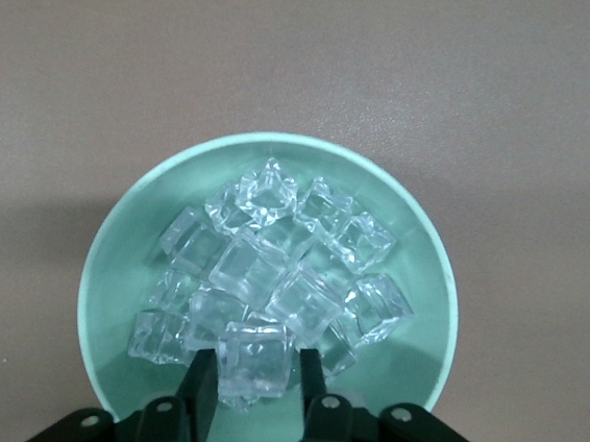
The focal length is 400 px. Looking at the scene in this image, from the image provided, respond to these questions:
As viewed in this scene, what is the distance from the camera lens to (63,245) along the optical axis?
0.188 meters

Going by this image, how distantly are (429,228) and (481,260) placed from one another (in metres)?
0.072

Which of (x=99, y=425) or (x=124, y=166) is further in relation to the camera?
(x=124, y=166)

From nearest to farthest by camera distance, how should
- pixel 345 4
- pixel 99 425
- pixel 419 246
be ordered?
pixel 99 425 → pixel 419 246 → pixel 345 4

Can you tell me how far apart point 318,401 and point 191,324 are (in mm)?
67

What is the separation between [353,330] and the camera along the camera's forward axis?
0.164 m

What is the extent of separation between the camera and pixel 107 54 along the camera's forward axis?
0.179m

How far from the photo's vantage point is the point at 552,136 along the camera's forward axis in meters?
0.188

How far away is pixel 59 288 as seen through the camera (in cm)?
19.0

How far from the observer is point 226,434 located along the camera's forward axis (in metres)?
0.166

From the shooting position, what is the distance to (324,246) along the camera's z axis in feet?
0.536

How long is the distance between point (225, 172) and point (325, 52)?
2.97 inches

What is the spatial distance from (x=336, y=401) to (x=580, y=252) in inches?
5.96

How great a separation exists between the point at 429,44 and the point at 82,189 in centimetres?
17.2

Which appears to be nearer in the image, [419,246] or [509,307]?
[419,246]

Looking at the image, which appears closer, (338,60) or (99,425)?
(99,425)

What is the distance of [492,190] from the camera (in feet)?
0.623

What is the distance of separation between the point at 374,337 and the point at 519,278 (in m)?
0.083

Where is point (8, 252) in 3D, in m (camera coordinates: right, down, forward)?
(-0.137, 0.015, 0.187)

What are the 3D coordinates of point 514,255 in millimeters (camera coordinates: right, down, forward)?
(104, 17, 193)

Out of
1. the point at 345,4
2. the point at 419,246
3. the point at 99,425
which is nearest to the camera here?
the point at 99,425

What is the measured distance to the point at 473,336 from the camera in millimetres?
197

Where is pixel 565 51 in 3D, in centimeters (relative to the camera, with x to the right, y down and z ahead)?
(12.2, -7.6, 18.5)
